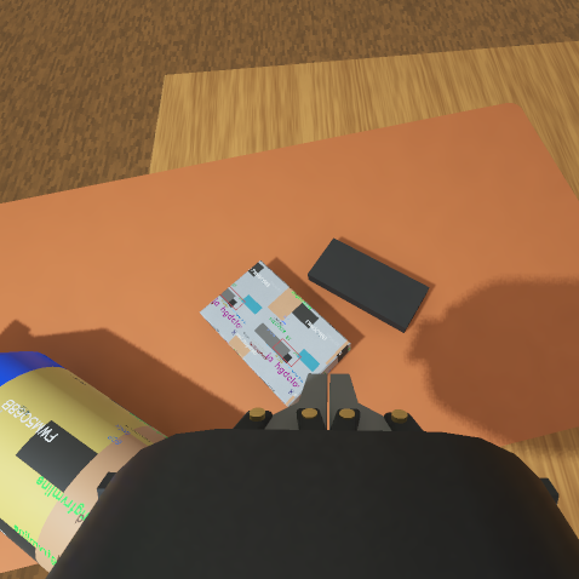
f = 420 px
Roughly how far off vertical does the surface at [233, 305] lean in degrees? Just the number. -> 90
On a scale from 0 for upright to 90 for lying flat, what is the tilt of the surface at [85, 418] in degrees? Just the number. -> 44
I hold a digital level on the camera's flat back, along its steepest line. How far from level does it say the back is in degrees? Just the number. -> 26
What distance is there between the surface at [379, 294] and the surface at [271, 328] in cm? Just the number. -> 7
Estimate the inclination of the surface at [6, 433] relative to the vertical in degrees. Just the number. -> 82
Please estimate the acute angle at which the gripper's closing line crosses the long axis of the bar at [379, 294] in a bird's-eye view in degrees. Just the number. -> 32
